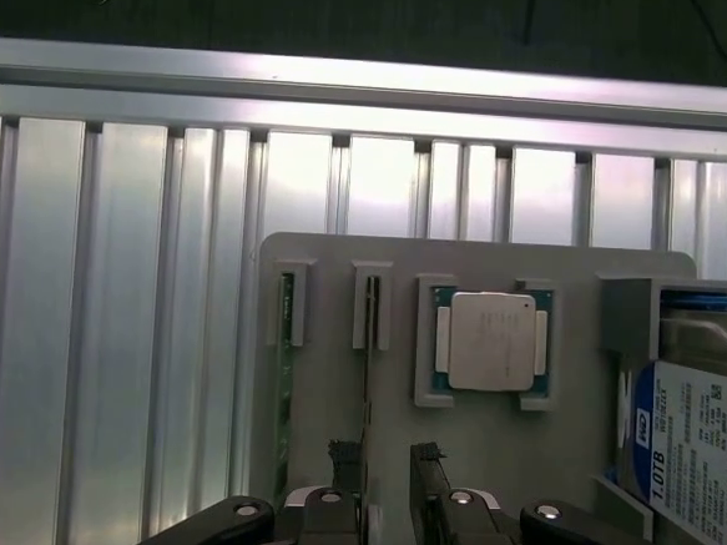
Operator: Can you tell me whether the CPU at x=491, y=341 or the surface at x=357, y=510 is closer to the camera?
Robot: surface at x=357, y=510
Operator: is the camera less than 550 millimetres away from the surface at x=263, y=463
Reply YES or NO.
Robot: YES
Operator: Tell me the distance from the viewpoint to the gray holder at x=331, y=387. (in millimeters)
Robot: 225
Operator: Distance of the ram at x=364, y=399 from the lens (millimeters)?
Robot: 224
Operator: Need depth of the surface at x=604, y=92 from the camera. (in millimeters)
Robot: 243
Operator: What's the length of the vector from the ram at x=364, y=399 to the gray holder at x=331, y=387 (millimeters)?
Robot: 16
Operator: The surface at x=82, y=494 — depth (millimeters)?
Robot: 228
